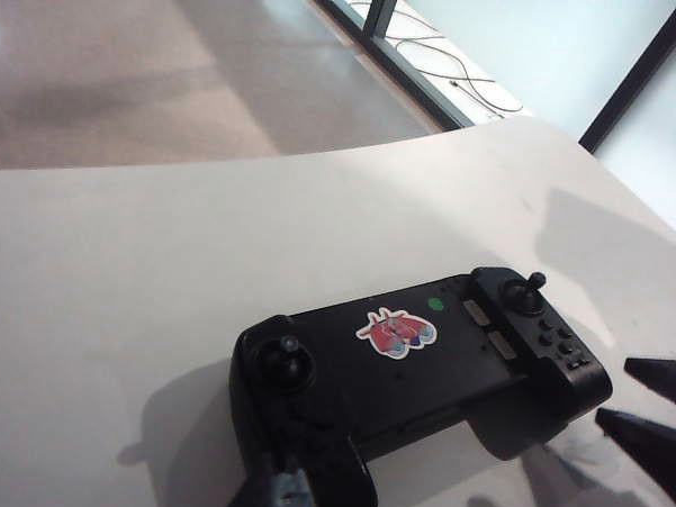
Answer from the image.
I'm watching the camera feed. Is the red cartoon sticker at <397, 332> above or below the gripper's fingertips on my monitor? Above
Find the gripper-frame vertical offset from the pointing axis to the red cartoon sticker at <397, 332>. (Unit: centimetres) Down by 10.3 cm
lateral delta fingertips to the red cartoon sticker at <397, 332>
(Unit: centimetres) Right by 5.1 cm
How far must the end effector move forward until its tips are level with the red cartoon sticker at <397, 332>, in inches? 7.4 in
